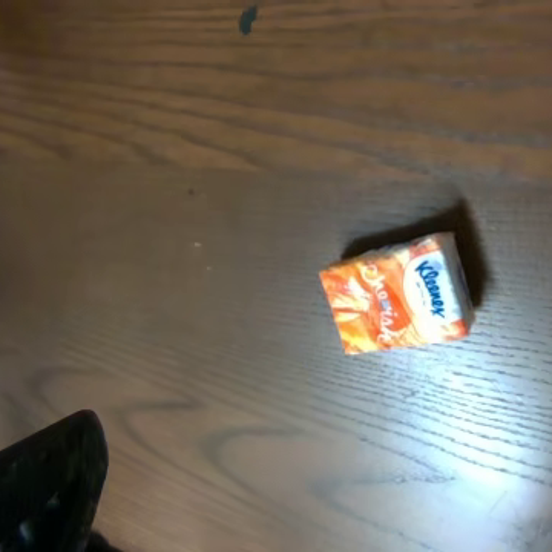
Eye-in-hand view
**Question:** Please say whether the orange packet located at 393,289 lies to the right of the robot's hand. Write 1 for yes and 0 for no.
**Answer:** 1

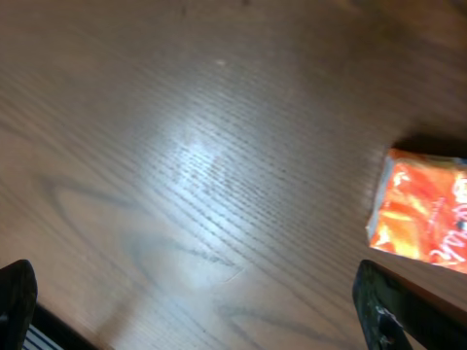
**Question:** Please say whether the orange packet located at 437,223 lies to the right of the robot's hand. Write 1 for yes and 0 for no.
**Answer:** 1

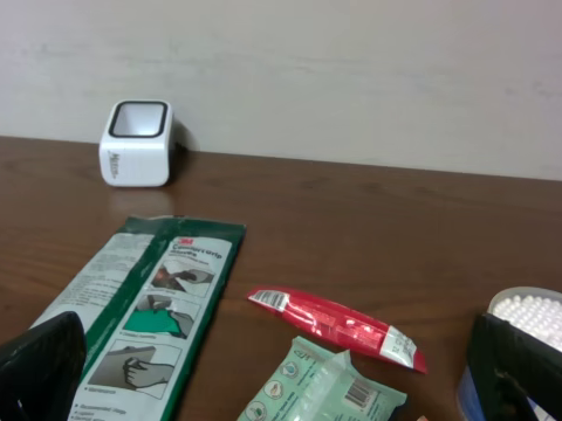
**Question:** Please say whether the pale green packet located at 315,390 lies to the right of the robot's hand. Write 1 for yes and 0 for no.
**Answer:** 1

